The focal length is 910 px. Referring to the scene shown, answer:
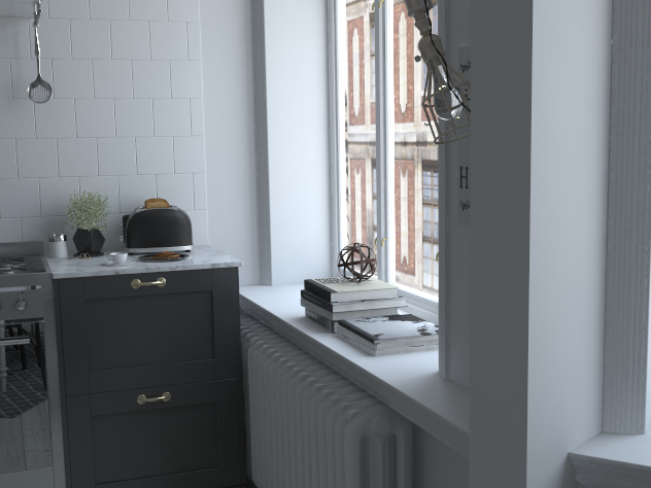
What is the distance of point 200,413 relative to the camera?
366 cm

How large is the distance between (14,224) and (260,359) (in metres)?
1.27

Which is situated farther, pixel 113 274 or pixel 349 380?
pixel 113 274

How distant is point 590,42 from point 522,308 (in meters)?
0.58

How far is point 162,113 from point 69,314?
1.09 meters

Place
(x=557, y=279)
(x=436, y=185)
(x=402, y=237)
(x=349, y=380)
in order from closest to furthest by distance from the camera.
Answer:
(x=557, y=279) → (x=349, y=380) → (x=436, y=185) → (x=402, y=237)

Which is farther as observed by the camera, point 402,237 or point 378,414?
point 402,237

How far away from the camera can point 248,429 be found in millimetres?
3768

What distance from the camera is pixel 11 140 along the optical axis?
12.8 ft

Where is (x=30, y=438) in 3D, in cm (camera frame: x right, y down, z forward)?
(-111, 73, 344)

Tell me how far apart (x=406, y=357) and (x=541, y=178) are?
3.82 ft

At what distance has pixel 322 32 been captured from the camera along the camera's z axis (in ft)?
13.8

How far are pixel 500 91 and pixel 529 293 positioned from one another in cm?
39

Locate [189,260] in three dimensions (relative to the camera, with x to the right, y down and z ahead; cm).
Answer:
(-55, 7, 368)

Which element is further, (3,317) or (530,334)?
(3,317)

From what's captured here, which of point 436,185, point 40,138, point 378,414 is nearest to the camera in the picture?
point 378,414

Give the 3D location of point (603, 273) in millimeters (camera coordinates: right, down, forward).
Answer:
(615, 65, 2016)

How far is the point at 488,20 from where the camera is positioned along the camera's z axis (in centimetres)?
175

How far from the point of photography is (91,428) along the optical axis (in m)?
3.51

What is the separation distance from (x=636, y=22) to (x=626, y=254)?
50 cm

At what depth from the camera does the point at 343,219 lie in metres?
4.27

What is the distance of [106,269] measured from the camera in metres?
3.49

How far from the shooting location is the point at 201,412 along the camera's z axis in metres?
3.66
